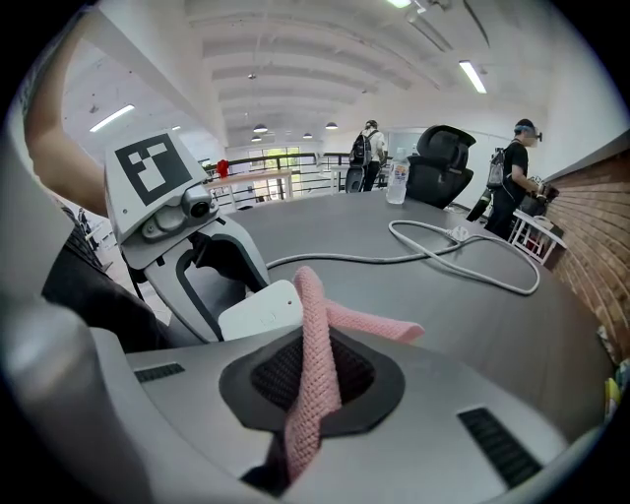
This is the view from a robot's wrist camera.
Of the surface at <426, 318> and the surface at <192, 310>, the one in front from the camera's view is the surface at <192, 310>.
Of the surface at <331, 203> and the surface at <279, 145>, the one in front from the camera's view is the surface at <331, 203>.
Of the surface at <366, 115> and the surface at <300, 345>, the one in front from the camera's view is the surface at <300, 345>.
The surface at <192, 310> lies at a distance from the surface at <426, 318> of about 23.9 cm.
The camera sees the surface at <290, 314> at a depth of 12.6 cm.
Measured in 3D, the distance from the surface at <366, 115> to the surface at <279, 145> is 315.5 cm.
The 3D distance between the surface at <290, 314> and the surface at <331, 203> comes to 45.9 cm.
